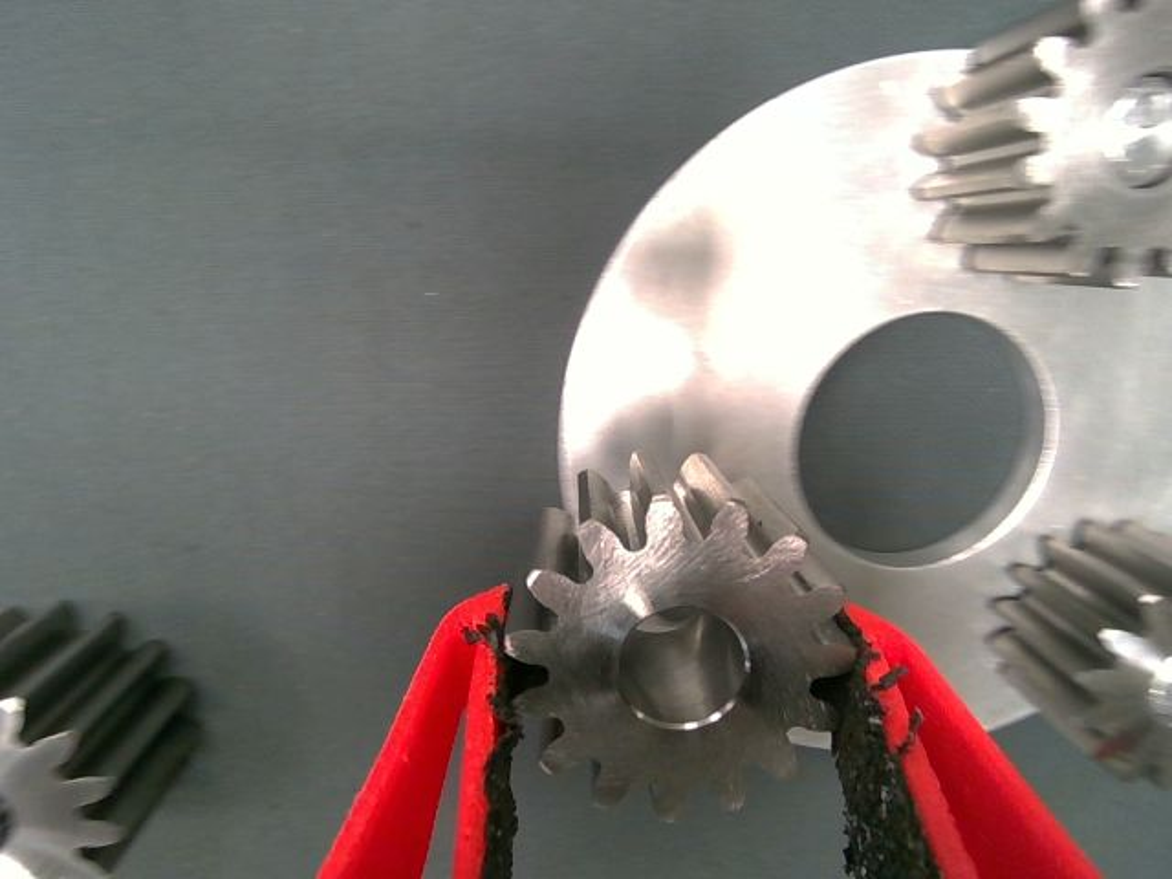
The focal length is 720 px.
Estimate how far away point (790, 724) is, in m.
0.086
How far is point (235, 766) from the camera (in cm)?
15.7
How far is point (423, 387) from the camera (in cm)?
13.8
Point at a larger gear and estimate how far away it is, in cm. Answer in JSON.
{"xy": [682, 645], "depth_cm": 9.4}
